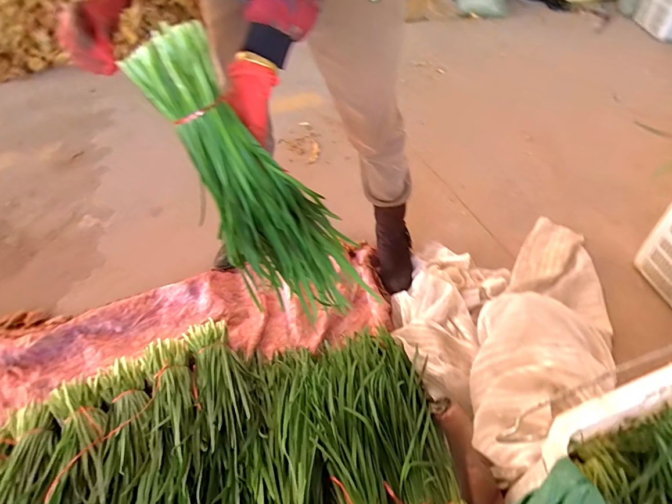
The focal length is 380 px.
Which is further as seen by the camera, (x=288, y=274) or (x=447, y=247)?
(x=447, y=247)

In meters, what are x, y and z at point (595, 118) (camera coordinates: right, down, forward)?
(1.123, -0.577, 1.625)

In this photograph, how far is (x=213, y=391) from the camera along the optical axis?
0.798 m

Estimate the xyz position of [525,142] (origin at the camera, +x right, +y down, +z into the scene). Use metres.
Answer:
(0.806, -0.466, 1.599)

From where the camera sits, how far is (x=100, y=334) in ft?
3.372

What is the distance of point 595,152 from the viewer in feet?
5.027

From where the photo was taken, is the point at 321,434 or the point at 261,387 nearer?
the point at 321,434

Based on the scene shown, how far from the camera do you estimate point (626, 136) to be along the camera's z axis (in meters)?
1.535

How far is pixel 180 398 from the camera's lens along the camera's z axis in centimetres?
79.9

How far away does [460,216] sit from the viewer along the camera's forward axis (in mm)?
1312

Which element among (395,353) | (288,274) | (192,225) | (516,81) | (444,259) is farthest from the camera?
(516,81)

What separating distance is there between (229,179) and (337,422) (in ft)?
1.576

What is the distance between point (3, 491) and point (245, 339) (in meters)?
0.533

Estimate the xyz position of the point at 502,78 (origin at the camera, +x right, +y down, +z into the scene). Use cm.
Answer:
(93.0, -97.5, 210.4)

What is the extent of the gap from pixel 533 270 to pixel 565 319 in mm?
297

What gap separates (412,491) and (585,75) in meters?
2.371

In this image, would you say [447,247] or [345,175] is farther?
[345,175]

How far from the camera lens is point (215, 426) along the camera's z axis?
727 millimetres

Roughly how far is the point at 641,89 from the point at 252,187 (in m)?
2.331

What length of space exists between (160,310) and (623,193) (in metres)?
1.614

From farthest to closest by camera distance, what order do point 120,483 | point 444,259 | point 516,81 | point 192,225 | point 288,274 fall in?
point 516,81 > point 192,225 > point 444,259 > point 120,483 > point 288,274

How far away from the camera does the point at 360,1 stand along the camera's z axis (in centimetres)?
70.5

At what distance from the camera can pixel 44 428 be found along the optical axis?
2.731 feet
